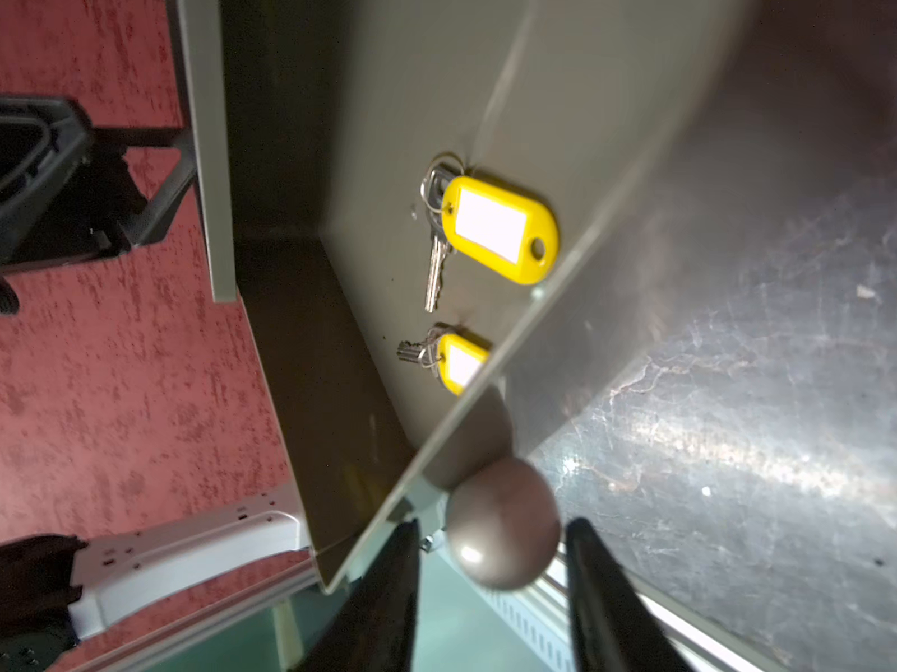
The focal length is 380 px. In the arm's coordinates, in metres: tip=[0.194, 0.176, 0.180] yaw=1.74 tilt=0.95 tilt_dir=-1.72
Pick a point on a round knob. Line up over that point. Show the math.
Round knob: at (503, 525)
Spot straight below the gripper: (757, 392)
Gap right in the image ≈ 0.010 m (as if seen from straight overhead; perspective puts the point's pixel left of the landing spot)
Gap up in the image ≈ 0.013 m (as if seen from straight overhead; perspective puts the point's pixel below the landing spot)
Image right, in the arm's axes = (cos(yaw), sin(yaw)) = (cos(1.74), sin(1.74)) = (-0.168, 0.986)
Image up, in the arm's axes = (-sin(yaw), cos(yaw)) = (-0.986, -0.168)
Move = gap right * image right + gap up * image up = 0.010 * (-0.168, 0.986) + 0.013 * (-0.986, -0.168) = (-0.014, 0.008) m
Goal = tip + move = (0.194, 0.176) + (-0.014, 0.008) = (0.180, 0.184) m
Distance to move = sqrt((-0.014)^2 + 0.008^2) = 0.016 m
Lined up before the move (within 0.02 m)? 0.016 < 0.02, so yes
